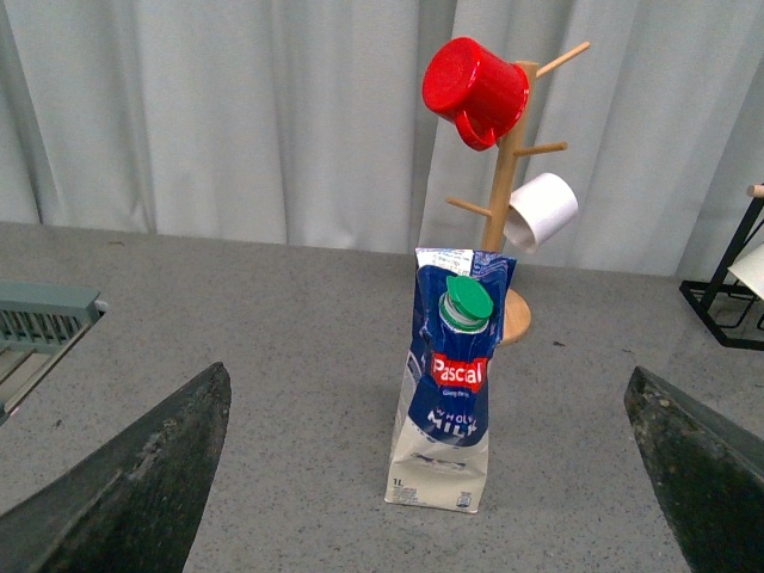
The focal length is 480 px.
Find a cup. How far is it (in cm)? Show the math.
Pixel: (475, 90)
Edges: (438, 52), (513, 125)
Apparent size = sqrt((513 - 438)^2 + (125 - 52)^2) = 105 px
Real size ≈ 9.2 cm
Depth = focal length * real size / apparent size = 480 * 9.2 / 105 = 42.1 cm
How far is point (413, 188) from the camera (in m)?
0.667
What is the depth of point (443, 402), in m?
0.283
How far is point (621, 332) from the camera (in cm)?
59.1
